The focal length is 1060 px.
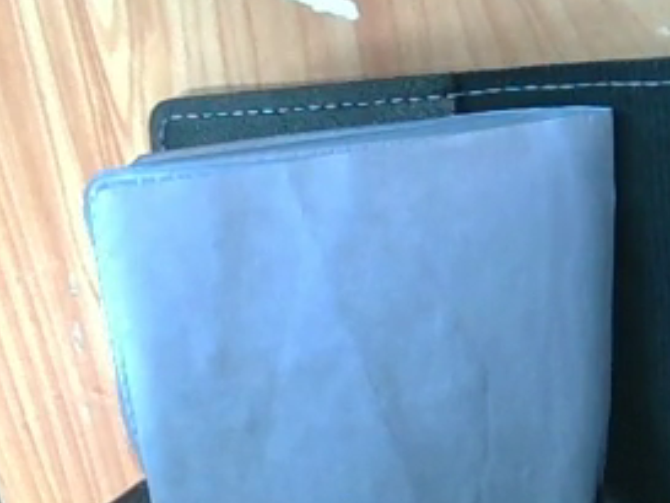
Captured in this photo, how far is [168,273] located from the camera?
10.5 centimetres

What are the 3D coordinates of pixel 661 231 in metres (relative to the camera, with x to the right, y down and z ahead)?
(0.038, -0.002, 0.122)

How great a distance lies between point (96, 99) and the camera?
19.5 centimetres

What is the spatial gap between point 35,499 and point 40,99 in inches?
3.55

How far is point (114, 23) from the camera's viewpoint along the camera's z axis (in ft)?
0.62

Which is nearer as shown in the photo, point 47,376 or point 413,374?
point 413,374

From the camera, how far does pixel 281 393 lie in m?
0.11

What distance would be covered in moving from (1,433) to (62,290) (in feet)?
0.15

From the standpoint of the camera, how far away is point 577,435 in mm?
126

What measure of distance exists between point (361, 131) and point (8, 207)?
4.67 inches

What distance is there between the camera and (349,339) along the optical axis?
0.11 m

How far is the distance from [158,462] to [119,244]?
0.074 feet

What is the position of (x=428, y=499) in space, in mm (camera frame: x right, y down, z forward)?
(11, 28, 119)

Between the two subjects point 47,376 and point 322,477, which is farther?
point 47,376

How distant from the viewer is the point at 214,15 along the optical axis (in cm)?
17.4

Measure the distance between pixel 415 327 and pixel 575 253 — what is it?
0.02 m

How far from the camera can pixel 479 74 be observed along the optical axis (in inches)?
5.55

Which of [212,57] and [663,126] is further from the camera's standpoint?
[212,57]

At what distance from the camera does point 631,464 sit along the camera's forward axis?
0.13m

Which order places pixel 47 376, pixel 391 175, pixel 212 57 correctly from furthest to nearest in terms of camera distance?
1. pixel 47 376
2. pixel 212 57
3. pixel 391 175

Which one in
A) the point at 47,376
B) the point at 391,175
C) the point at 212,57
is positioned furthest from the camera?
the point at 47,376

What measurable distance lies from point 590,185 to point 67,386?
0.438 feet

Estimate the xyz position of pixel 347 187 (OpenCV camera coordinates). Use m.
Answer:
(0.001, -0.006, 0.111)
